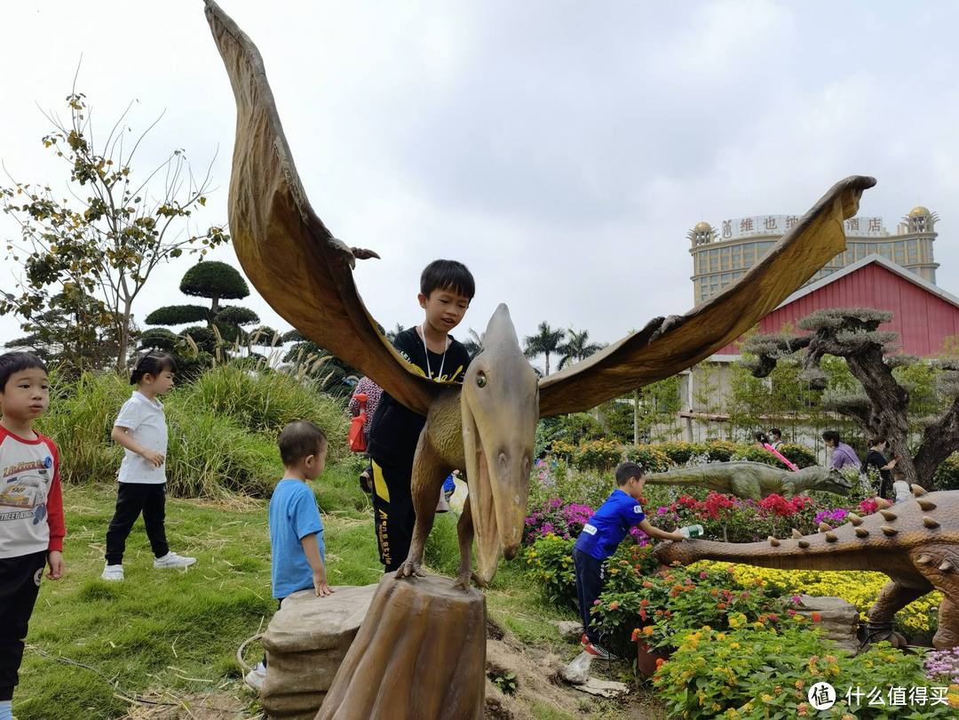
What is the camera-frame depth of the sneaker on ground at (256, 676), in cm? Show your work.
Opposite edges: (259, 661), (259, 691)
True span parallel to the image plane ~ 13.0 cm
Apparent span = 691 - 661 = 30 px
Focal length ~ 610 px
Depth = focal length * true span / apparent span = 610 * 13.0 / 30 = 264.3 cm
